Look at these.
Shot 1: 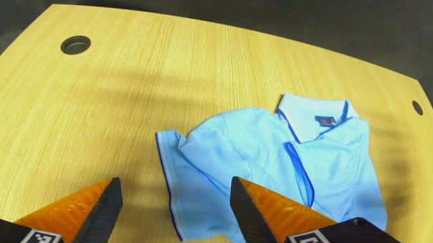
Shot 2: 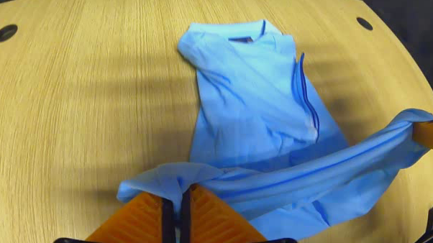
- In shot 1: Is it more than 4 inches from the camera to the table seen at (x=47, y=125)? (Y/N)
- Y
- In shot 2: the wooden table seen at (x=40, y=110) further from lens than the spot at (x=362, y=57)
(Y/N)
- N
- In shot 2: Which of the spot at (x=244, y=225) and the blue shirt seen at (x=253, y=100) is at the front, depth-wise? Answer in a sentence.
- In the depth comparison of the spot at (x=244, y=225) and the blue shirt seen at (x=253, y=100), the closer one is the spot at (x=244, y=225).
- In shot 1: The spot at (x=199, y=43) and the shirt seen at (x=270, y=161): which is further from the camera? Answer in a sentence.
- Of the spot at (x=199, y=43) and the shirt seen at (x=270, y=161), the one sitting further away is the spot at (x=199, y=43).
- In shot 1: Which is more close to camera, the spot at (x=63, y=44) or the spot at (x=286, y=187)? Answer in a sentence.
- Of the spot at (x=63, y=44) and the spot at (x=286, y=187), the shallower in depth is the spot at (x=286, y=187).
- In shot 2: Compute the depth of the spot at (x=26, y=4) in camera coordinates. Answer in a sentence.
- The spot at (x=26, y=4) appears at a camera distance of 11.7 inches.
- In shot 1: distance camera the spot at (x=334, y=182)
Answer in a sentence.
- Seen from the camera, the spot at (x=334, y=182) lies at a depth of 11.1 inches.
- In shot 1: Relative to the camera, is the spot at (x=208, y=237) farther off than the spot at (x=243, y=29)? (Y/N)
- N
